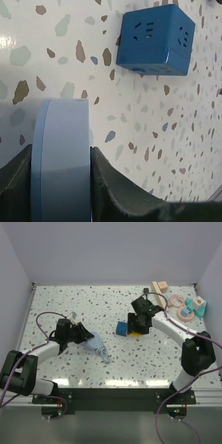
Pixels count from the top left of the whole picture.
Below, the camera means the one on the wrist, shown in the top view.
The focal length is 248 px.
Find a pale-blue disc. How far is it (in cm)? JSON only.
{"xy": [60, 171], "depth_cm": 10.9}
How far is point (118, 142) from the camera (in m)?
0.295
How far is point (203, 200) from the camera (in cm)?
55.3
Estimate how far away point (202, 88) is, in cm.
47.1
